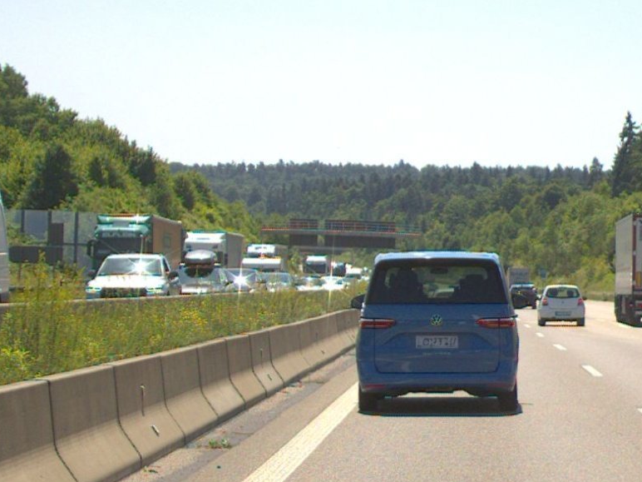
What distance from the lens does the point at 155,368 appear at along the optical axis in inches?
954

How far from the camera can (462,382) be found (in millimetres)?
31217

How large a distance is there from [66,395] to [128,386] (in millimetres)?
3112

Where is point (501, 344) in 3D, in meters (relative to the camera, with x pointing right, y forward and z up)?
(1.98, 31.31, -1.13)

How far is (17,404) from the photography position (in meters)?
17.5

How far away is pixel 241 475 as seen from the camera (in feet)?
70.6

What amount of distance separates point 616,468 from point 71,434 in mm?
5113

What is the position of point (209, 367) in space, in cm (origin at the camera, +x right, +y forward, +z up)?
(-112, 2862, -126)

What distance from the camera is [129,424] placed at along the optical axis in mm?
22210

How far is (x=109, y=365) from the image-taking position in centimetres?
2162

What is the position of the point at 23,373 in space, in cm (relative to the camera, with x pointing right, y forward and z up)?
(-194, 1870, -86)

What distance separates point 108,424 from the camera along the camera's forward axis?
21058 mm

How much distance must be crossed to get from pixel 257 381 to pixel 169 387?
331 inches

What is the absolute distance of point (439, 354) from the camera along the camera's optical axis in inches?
1234

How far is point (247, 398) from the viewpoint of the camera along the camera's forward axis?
102 feet
